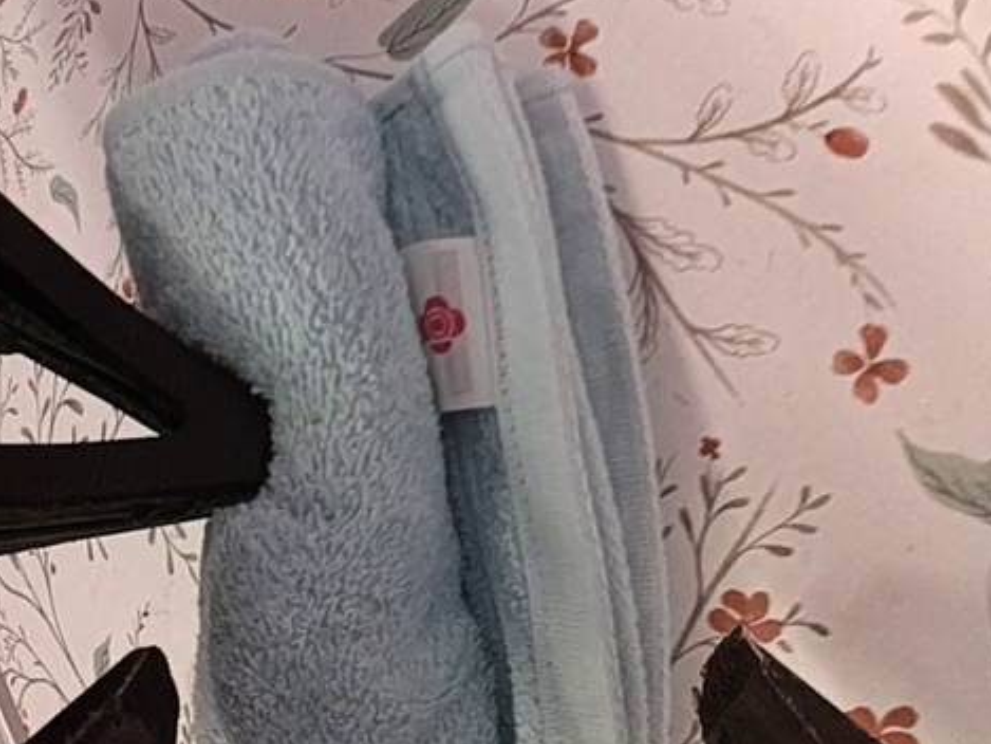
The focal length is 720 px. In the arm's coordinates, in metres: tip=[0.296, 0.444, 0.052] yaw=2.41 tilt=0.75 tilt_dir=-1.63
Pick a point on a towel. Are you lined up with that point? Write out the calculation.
Towel: at (550, 501)
Where the gripper would land, going straight down: (510, 639)
Error right in the image: about 0.006 m
Error up in the image: about 0.024 m
Image right, in the arm's axes = (cos(yaw), sin(yaw)) = (cos(2.41), sin(2.41)) = (-0.744, 0.668)
Image up, in the arm's axes = (-sin(yaw), cos(yaw)) = (-0.668, -0.744)
Move = error right * image right + error up * image up = 0.006 * (-0.744, 0.668) + 0.024 * (-0.668, -0.744) = (-0.020, -0.014) m
Target = tip + move = (0.296, 0.444) + (-0.020, -0.014) = (0.276, 0.430) m
Length of the move = sqrt((-0.020)^2 + (-0.014)^2) = 0.024 m
Lined up (within 0.02 m)? 0.024 >= 0.02, so no
